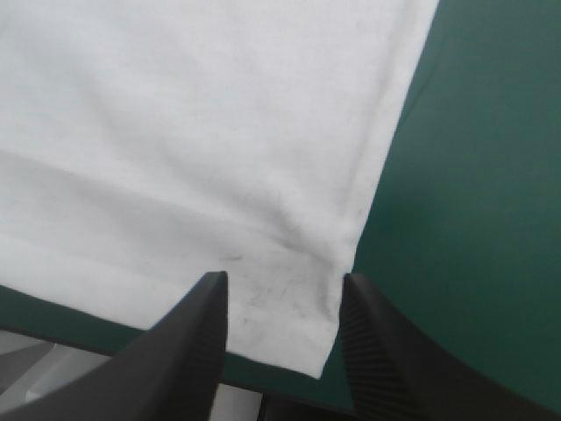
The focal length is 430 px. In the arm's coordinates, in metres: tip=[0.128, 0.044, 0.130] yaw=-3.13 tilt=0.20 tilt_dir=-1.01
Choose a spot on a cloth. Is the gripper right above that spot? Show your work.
Cloth: pixel (186, 138)
Going straight down, the gripper lands at: (297, 241)
Gap right in the picture: about -0.046 m
Gap up in the picture: about 0.042 m
Picture right, in the arm's axes = (cos(yaw), sin(yaw)) = (cos(-3.13), sin(-3.13)) = (-1.000, -0.012)
Picture up, in the arm's axes = (-sin(yaw), cos(yaw)) = (0.012, -1.000)
Move = gap right * picture right + gap up * picture up = -0.046 * (-1.000, -0.012) + 0.042 * (0.012, -1.000) = (0.047, -0.041) m
New position = tip + move = (0.128, 0.044) + (0.047, -0.041) = (0.175, 0.003) m
Distance to move = sqrt(0.047^2 + (-0.041)^2) = 0.062 m
Lined up (within 0.02 m)? 0.062 >= 0.02, so no
